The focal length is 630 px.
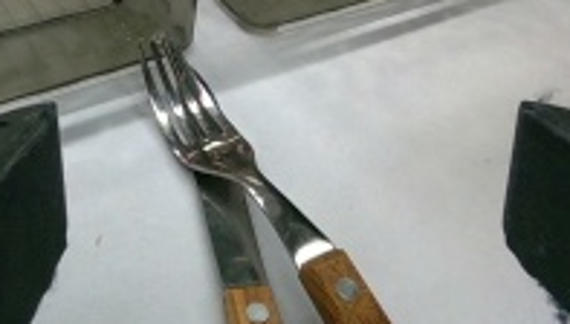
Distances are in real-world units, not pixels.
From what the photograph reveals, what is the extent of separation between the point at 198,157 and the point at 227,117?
1.09 inches

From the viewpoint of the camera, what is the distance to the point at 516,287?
20.1 cm

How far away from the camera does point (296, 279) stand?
0.614 feet

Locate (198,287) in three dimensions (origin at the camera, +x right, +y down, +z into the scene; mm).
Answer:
(-25, 35, 179)

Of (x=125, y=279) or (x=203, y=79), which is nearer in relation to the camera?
(x=125, y=279)

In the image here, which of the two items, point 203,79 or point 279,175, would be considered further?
point 203,79

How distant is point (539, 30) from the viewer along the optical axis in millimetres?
312

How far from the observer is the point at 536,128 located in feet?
0.301

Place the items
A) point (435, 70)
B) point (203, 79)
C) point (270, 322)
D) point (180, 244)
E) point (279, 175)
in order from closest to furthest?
point (270, 322) → point (180, 244) → point (279, 175) → point (203, 79) → point (435, 70)

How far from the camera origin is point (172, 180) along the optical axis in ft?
0.666

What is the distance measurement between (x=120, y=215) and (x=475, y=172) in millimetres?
127

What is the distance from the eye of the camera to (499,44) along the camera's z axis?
11.63 inches

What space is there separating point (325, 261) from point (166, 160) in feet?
0.229

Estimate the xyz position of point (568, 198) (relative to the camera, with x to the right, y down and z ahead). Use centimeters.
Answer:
(3.8, 0.5, 8.8)

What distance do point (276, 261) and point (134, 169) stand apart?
55mm

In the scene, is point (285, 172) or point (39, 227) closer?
point (39, 227)

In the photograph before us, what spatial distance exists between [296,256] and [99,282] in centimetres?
5.5

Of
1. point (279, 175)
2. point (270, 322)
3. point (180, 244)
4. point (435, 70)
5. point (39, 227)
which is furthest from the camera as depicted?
point (435, 70)

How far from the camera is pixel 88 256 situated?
0.178 m

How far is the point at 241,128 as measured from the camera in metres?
0.226

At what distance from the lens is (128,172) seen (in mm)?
202

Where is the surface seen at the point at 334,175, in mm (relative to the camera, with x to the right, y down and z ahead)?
(16, 4, 219)

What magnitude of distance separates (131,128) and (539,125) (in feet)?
0.502
